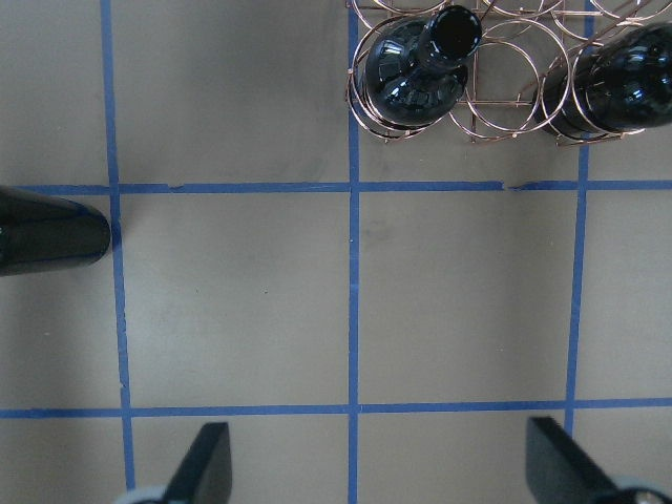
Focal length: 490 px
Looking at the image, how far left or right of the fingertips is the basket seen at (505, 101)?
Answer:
right by 15.6 cm
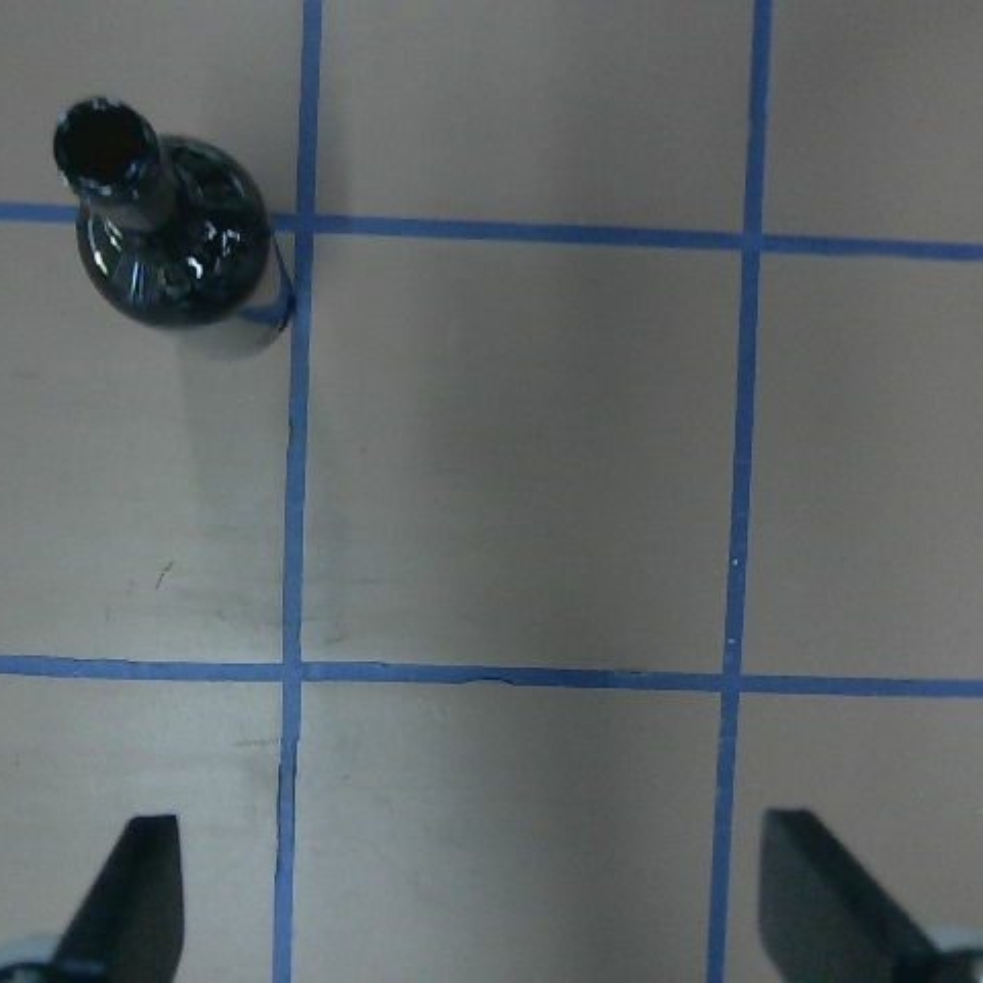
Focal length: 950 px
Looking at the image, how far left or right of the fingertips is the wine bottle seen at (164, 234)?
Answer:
left by 8.8 cm
